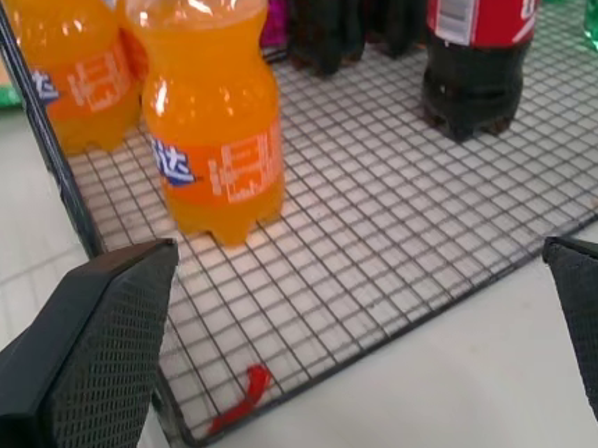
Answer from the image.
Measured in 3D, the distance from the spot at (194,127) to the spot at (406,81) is twenty-one centimetres.
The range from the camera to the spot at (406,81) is thirty-nine centimetres.
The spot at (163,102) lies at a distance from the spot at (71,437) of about eighteen centimetres.
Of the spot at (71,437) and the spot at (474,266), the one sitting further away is the spot at (474,266).
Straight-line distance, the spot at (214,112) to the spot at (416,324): twelve centimetres.
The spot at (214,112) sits twenty-two centimetres from the camera.
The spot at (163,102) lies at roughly twenty-three centimetres from the camera.
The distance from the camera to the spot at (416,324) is twenty-three centimetres.
